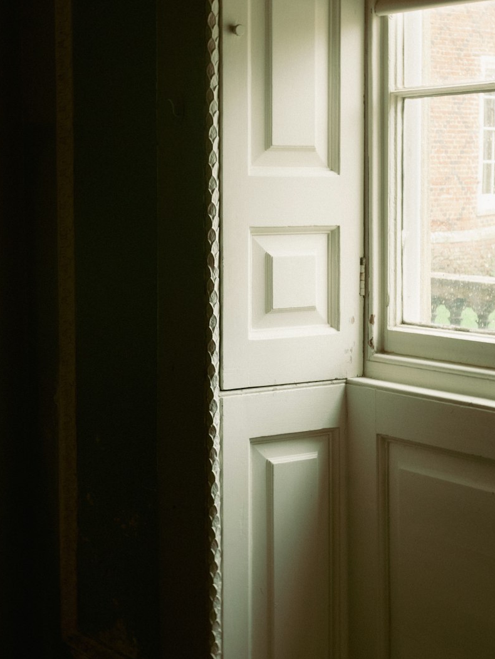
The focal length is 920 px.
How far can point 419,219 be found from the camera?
209cm

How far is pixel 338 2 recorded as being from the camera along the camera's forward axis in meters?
2.03

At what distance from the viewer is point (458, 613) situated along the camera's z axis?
1.97 meters

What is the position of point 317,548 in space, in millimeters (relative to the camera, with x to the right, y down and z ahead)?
(162, 505, 2138)

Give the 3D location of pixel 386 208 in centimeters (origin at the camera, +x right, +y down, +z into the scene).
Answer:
(32, -28, 211)

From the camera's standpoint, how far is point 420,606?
2039mm

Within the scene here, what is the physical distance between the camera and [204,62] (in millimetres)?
1941

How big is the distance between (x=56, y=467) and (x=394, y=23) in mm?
1421

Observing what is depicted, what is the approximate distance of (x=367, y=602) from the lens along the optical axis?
213 cm

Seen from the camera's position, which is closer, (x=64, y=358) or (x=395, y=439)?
(x=395, y=439)

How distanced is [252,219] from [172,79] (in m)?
0.36

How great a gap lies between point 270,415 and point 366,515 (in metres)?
0.33

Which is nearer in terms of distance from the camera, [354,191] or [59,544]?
[354,191]

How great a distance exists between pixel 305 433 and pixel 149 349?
422 millimetres

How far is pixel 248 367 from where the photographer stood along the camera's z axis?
79.7 inches

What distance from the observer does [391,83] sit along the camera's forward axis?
2.08 meters

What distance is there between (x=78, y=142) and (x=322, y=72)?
0.67 meters

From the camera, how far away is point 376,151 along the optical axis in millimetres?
2109

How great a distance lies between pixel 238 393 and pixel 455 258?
0.56 meters

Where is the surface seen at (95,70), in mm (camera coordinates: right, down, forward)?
(-376, -642, 2264)
